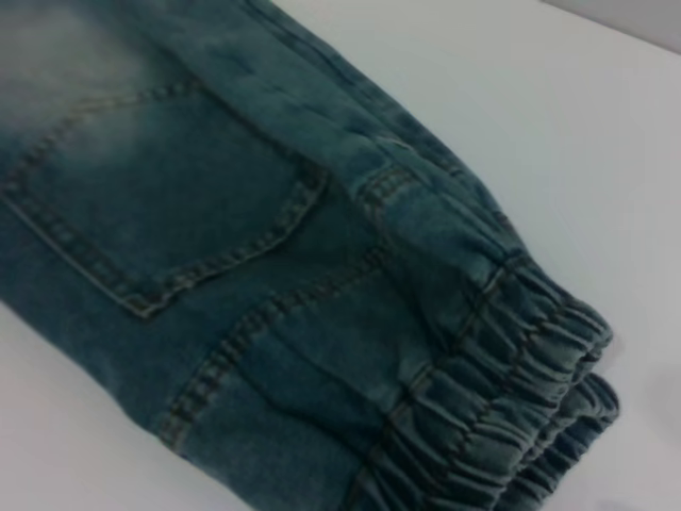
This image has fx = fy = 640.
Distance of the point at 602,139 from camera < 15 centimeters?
no
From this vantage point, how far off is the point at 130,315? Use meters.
The point at 130,315 sits about 0.276 meters away.
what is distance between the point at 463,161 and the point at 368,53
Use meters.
About 0.087 meters.
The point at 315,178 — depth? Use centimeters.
About 30.3 centimeters from the camera.
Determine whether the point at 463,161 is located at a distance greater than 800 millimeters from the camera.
no
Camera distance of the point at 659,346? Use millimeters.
It's about 274 millimeters away.
